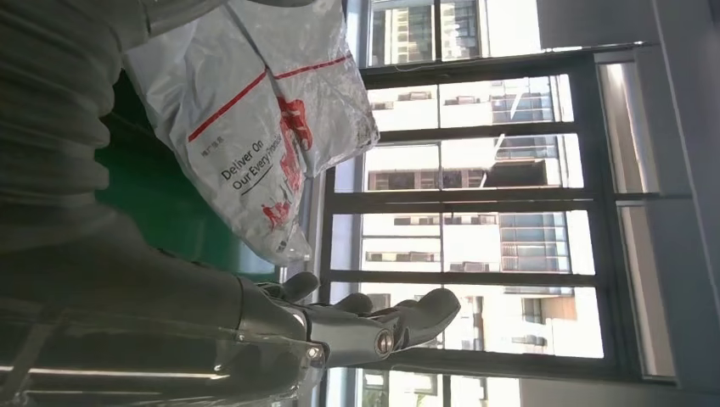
The distance from the camera to point (352, 281) is 2.42 meters.
